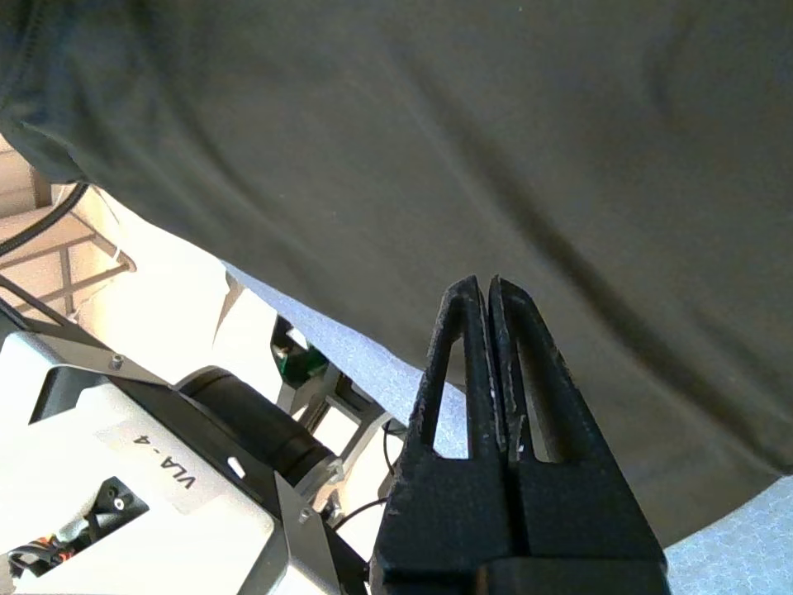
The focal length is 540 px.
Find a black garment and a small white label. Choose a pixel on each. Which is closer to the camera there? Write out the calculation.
Black garment: at (684, 159), depth ≈ 14.0 cm
Small white label: at (136, 439), depth ≈ 43.0 cm
Depths: 14.0 < 43.0
Answer: black garment
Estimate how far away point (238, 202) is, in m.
0.23
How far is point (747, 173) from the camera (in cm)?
13.4
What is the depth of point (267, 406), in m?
0.57
